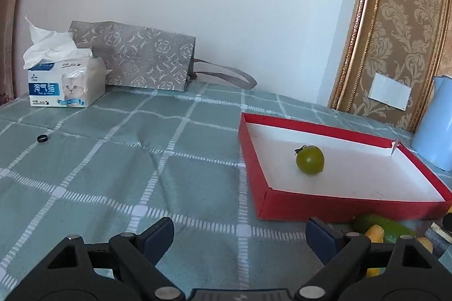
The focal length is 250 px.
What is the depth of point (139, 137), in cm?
30.3
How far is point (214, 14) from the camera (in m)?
0.667
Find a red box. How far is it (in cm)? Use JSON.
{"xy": [360, 170], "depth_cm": 34.4}
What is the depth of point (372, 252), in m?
0.084
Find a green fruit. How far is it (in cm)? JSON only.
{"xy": [309, 157], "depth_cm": 28.6}
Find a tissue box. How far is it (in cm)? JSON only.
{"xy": [75, 83], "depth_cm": 31.9}
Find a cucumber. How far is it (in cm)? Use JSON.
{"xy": [362, 222], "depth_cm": 21.2}
